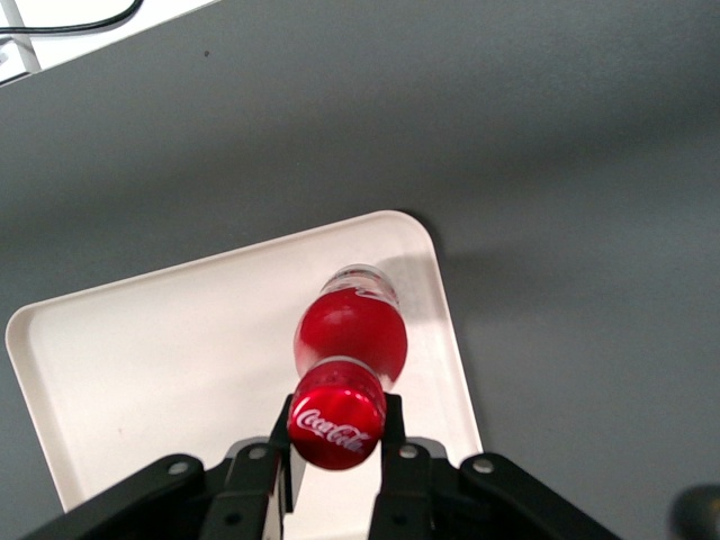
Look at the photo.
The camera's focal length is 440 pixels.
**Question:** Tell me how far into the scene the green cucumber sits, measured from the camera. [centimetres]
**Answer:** not in the image

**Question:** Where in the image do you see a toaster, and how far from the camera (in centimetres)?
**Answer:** not in the image

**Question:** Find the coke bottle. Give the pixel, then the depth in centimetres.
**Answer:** (350,338), 17.0 cm

